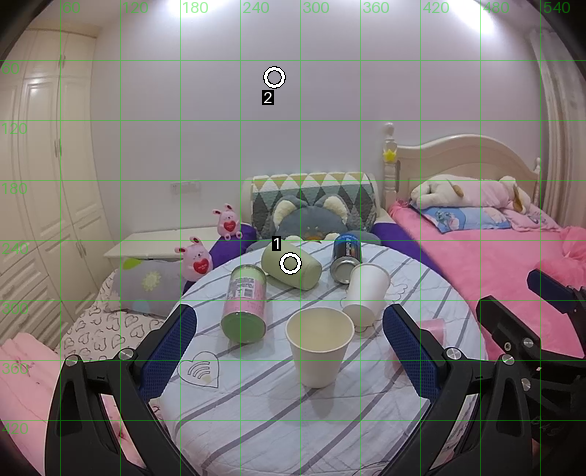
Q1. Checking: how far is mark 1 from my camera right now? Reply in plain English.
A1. Measured from the camera, mark 1 is 15.9 inches away.

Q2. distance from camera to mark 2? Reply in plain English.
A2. Mark 2 lies at roughly 39.8 inches from the camera.

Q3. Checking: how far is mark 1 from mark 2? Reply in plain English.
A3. The Euclidean distance from mark 1 to mark 2 measures 44.1 inches.

